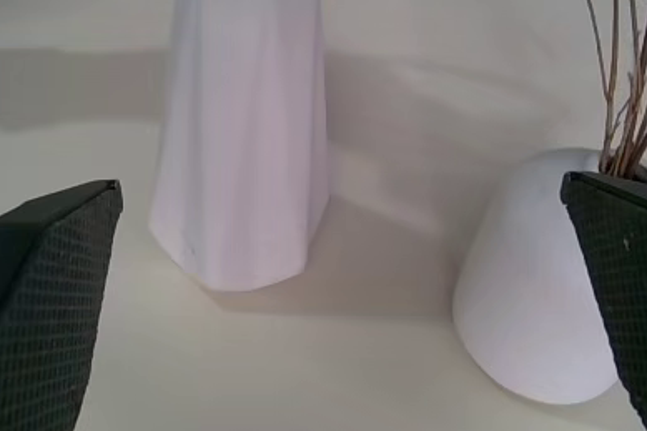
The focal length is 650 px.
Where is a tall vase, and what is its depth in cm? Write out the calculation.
Pixel: (243, 188)
Opposite edges: (166, 98), (324, 117)
Apparent span = sqrt((324 - 166)^2 + (117 - 98)^2) = 159 px
Actual span ≈ 6.1 cm
Depth = focal length * actual span / apparent span = 650 * 6.1 / 159 = 24.9 cm
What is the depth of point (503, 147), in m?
0.38
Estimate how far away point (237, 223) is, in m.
0.27
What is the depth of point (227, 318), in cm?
27.7
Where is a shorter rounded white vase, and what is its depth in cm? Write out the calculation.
Pixel: (528, 322)
Opposite edges: (520, 167), (539, 399)
Apparent span = sqrt((539 - 520)^2 + (399 - 167)^2) = 233 px
Actual span ≈ 9.5 cm
Depth = focal length * actual span / apparent span = 650 * 9.5 / 233 = 26.5 cm
